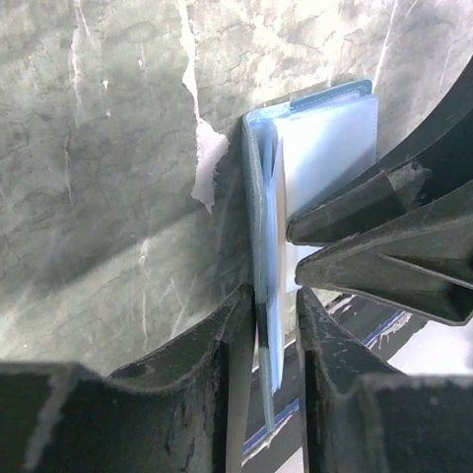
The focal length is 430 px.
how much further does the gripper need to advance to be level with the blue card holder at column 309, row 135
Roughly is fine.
Close to 0.08 m.
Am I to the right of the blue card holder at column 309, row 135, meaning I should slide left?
No.
